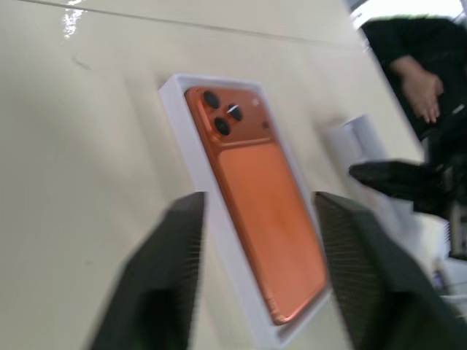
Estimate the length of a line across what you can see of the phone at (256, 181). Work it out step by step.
True span ~ 15.8 cm
Edge pixels: (219, 88), (305, 305)
Apparent span = sqrt((305 - 219)**2 + (305 - 88)**2) = 233 px
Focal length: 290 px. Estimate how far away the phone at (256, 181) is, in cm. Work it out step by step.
Distance from the camera = focal length * true span / apparent span = 290 * 15.8 / 233 = 19.7 cm
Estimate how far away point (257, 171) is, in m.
0.201
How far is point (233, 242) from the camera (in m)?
0.168
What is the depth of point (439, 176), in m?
0.235
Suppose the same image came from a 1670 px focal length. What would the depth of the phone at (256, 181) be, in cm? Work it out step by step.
Distance from the camera = focal length * true span / apparent span = 1670 * 15.8 / 233 = 113.2 cm
